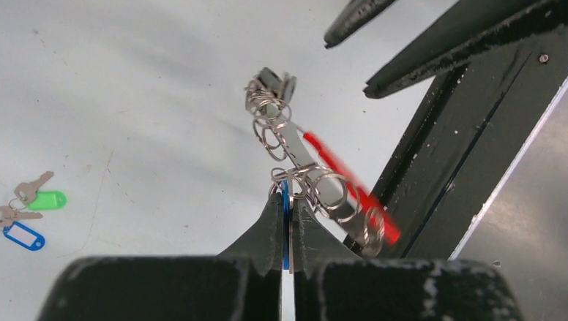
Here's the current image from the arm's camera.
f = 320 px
Prompt: Depth-wise, the spot at (317,89) or the spot at (176,305): which comes first? Reply in plain English.
Response: Between the spot at (317,89) and the spot at (176,305), the lens is nearest to the spot at (176,305).

Prompt: How far does the spot at (13,63) sit from the spot at (15,27), in inches? Reply in plain English.
Response: The direct distance between the spot at (15,27) and the spot at (13,63) works out to 1.5 inches.

Prompt: Is the spot at (196,103) at less than 6 inches from the camera?
Response: No

Prompt: Find the real distance, not the image one, between the spot at (247,91) and the spot at (196,103). (Unit: inches) Reply in plain English.
Response: Between the spot at (247,91) and the spot at (196,103), the distance is 2.4 inches.

Prompt: Depth estimate for the spot at (247,91), please. (Unit: inches) Reply in plain English.
Response: Seen from the camera, the spot at (247,91) lies at a depth of 14.5 inches.

